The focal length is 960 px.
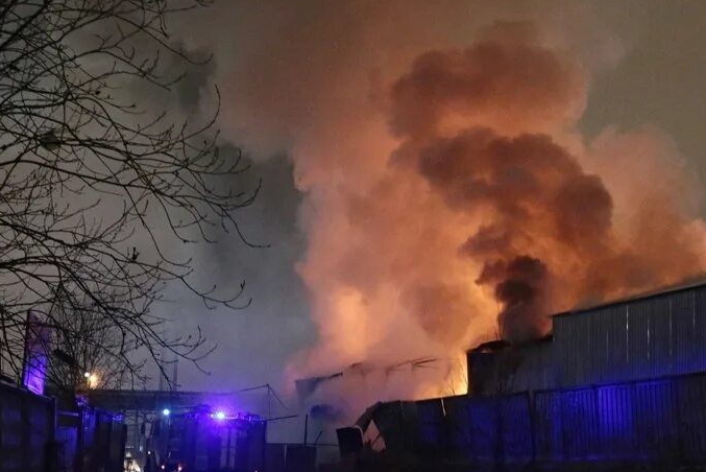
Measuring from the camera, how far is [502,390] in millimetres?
37700

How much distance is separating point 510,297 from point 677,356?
12.1 m

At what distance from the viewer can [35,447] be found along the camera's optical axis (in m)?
14.1

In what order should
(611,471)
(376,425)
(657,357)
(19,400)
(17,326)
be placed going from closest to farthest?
(17,326) → (19,400) → (611,471) → (657,357) → (376,425)

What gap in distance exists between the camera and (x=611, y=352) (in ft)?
105

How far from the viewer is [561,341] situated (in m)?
34.5

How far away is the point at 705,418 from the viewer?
23009 mm

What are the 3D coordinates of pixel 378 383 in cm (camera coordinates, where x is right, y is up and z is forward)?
(129, -753, 4871)

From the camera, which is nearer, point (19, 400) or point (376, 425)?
point (19, 400)

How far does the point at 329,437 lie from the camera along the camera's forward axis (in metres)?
48.9

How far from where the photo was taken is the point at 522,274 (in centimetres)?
4128

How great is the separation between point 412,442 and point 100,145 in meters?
29.9

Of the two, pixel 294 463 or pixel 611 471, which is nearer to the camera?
pixel 611 471

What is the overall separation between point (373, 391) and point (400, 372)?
1.86m

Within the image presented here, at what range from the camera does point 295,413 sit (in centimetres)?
5346

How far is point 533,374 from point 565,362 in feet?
8.96

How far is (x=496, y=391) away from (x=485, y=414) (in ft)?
24.4

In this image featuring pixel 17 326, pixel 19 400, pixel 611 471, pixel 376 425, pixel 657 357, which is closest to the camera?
pixel 17 326

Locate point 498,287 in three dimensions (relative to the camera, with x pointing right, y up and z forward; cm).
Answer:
(640, -226, 4166)

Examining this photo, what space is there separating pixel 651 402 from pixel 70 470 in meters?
15.1

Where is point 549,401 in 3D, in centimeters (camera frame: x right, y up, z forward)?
(590, -498, 2847)

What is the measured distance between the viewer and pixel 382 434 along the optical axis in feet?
120

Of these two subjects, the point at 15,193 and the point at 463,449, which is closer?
the point at 15,193
